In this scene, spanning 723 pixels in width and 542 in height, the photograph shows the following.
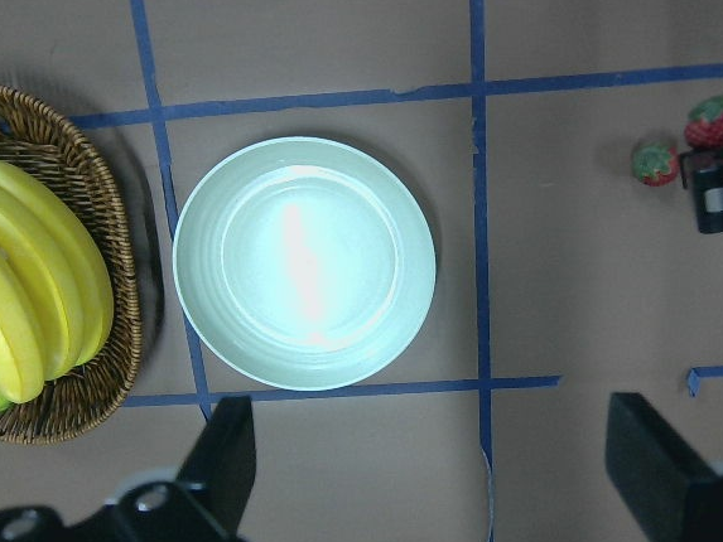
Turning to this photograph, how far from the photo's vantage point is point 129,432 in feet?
1.73

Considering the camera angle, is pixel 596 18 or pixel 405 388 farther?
pixel 405 388

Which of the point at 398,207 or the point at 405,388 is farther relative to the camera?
the point at 405,388

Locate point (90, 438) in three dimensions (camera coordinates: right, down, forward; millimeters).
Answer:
(-239, 148, 532)

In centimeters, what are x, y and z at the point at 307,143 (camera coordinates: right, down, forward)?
(-3.8, -9.1, 42.0)

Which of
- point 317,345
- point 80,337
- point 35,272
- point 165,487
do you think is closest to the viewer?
point 165,487

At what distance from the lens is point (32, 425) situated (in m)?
0.50

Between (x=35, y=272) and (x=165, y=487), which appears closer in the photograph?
(x=165, y=487)

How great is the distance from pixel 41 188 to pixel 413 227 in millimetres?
270

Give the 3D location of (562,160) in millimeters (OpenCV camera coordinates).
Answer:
(150, -82, 434)

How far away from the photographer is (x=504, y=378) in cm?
48.7

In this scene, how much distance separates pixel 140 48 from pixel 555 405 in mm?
429

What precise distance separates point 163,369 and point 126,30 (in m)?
0.27

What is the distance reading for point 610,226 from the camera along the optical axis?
0.45 m

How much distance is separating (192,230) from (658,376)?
0.39 metres

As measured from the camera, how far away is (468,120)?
43.1cm

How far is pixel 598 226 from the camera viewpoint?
445 mm

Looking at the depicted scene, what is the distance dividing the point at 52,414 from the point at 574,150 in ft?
1.53

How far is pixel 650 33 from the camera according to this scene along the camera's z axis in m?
0.40

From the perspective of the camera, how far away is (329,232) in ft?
1.49

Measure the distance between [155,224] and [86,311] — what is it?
0.08 metres

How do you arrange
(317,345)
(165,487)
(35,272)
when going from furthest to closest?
(317,345)
(35,272)
(165,487)

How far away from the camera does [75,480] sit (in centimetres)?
54.6
